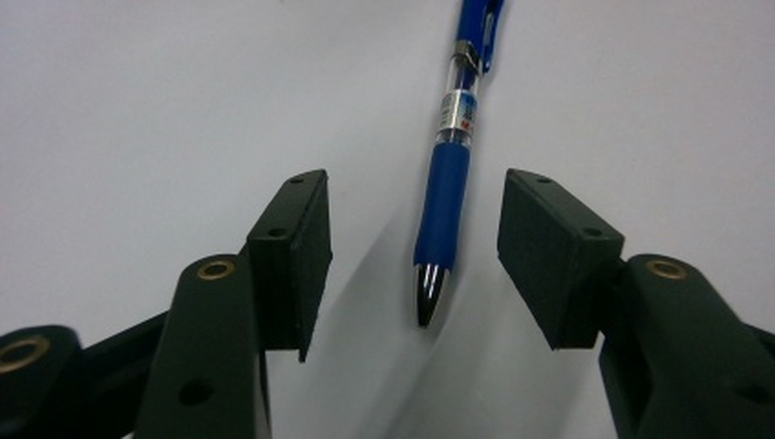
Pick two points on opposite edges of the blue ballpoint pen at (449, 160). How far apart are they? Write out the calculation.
Real size ≈ 1.1 cm
Edges: (432, 158), (468, 164)
Apparent size = √((468 − 432)² + (164 − 158)²) = 36 px
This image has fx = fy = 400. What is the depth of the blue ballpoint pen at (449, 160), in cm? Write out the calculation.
Depth = focal length × real size ÷ apparent size = 400 × 1.1 ÷ 36 = 12.2 cm
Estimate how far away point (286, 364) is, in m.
0.109
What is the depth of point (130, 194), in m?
0.140
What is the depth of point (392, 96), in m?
0.144
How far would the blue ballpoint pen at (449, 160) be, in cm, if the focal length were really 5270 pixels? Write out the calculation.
Depth = focal length × real size ÷ apparent size = 5270 × 1.1 ÷ 36 = 161.0 cm
